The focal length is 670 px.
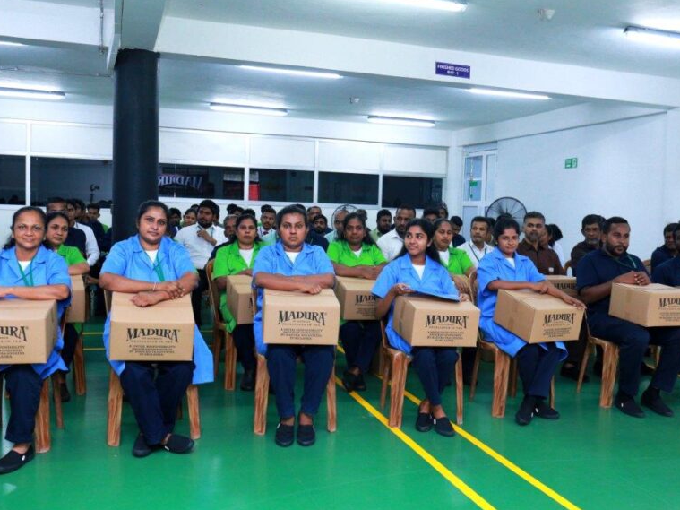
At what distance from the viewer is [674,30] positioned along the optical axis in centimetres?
607

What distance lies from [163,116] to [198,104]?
937mm

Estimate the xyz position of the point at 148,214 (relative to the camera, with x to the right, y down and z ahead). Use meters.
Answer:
(-1.04, -0.22, 3.68)

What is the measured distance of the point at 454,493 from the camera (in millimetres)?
2973

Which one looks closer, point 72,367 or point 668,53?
point 72,367

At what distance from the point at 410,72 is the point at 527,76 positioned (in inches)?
57.7

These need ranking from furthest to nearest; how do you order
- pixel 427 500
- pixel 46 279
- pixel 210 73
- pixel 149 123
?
pixel 210 73 → pixel 149 123 → pixel 46 279 → pixel 427 500

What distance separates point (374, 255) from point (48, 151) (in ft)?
27.1

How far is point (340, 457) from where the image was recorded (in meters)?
3.39

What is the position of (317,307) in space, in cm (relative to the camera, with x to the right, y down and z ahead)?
(-12, 28, 348)

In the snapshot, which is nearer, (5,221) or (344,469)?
(344,469)

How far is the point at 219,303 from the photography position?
4923 mm

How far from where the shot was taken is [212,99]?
1040 cm

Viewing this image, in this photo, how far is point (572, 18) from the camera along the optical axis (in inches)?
229

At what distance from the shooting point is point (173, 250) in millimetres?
3775

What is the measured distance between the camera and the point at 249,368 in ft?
15.5

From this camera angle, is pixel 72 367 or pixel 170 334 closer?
pixel 170 334

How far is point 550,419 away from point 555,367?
33cm

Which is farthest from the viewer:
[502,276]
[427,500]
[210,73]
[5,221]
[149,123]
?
[5,221]

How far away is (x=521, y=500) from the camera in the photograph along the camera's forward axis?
291cm

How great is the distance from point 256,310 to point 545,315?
5.62 feet

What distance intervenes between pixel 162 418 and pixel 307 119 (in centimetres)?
939

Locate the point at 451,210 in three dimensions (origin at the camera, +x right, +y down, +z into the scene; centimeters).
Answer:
(223, -89, 1326)
